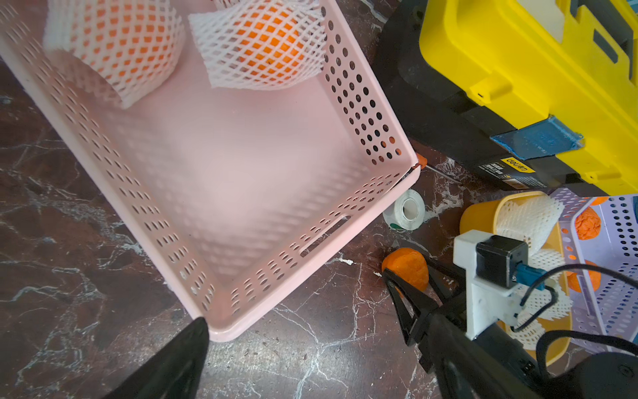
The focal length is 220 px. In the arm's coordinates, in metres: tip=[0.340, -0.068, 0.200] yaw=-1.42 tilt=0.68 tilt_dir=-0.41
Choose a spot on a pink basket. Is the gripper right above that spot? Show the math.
Pink basket: at (229, 175)
Going straight down, the gripper lands at: (258, 261)
Gap right in the image ≈ -0.034 m
Gap up in the image ≈ 0.091 m
Image right, in the arm's axes = (cos(yaw), sin(yaw)) = (cos(-1.42), sin(-1.42)) = (0.150, -0.989)
Image up, in the arm's axes = (-sin(yaw), cos(yaw)) = (0.989, 0.150)
Move = gap right · image right + gap up · image up = -0.034 · (0.150, -0.989) + 0.091 · (0.989, 0.150) = (0.085, 0.047) m
Target = tip + move = (0.340, -0.068) + (0.085, 0.047) = (0.425, -0.021) m
Distance to move = √(0.085² + 0.047²) = 0.097 m
Lined up (within 0.02 m)? 0.097 ≥ 0.02, so no
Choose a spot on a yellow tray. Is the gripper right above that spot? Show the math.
Yellow tray: at (479, 215)
Going straight down, the gripper lands at: (258, 261)
Gap right in the image ≈ 0.326 m
Gap up in the image ≈ 0.049 m
Image right, in the arm's axes = (cos(yaw), sin(yaw)) = (cos(-1.42), sin(-1.42)) = (0.150, -0.989)
Image up, in the arm's axes = (-sin(yaw), cos(yaw)) = (0.989, 0.150)
Move = gap right · image right + gap up · image up = 0.326 · (0.150, -0.989) + 0.049 · (0.989, 0.150) = (0.097, -0.315) m
Target = tip + move = (0.340, -0.068) + (0.097, -0.315) = (0.437, -0.383) m
Distance to move = √(0.097² + (-0.315)²) = 0.330 m
Lined up (within 0.02 m)? 0.330 ≥ 0.02, so no
